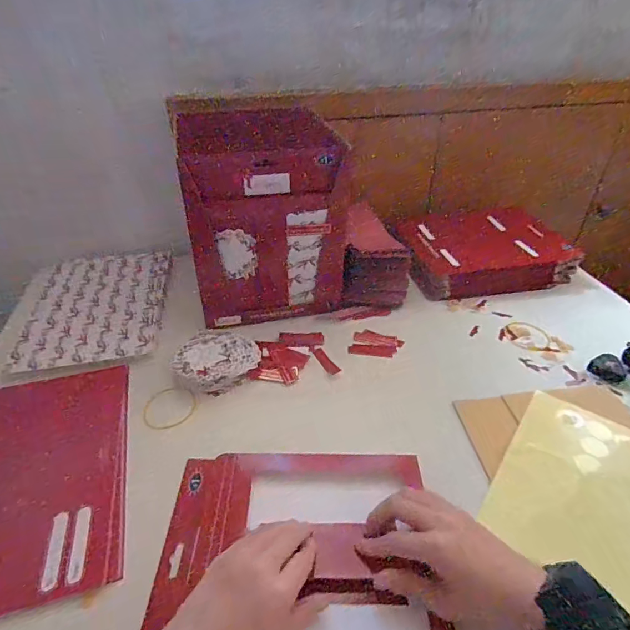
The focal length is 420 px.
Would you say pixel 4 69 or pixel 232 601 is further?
pixel 4 69

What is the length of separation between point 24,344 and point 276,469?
385 millimetres

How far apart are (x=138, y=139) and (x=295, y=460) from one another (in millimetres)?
630

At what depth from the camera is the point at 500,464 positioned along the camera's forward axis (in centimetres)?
43.4

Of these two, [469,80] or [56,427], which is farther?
[469,80]

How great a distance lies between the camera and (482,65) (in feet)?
2.456

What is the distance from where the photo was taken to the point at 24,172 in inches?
26.36

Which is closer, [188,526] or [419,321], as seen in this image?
[188,526]

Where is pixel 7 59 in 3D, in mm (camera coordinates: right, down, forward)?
(-448, -373, 601)

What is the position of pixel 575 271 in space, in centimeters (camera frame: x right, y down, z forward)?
(43.9, -7.3, 71.0)

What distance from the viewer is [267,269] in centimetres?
56.0

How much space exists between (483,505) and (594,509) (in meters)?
0.095

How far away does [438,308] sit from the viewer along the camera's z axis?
0.659 meters

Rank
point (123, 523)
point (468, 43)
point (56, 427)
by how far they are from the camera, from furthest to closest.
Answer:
point (468, 43) → point (56, 427) → point (123, 523)

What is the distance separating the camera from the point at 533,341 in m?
0.590

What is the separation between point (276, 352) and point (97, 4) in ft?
1.937

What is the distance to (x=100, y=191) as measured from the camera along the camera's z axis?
0.747 m

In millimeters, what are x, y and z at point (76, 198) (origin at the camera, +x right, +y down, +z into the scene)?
(-422, -205, 732)

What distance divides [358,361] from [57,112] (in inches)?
24.54

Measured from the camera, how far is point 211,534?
37.2cm

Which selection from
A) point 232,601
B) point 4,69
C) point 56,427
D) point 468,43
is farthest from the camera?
point 468,43

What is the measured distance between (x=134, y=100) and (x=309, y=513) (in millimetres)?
706

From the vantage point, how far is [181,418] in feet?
1.549
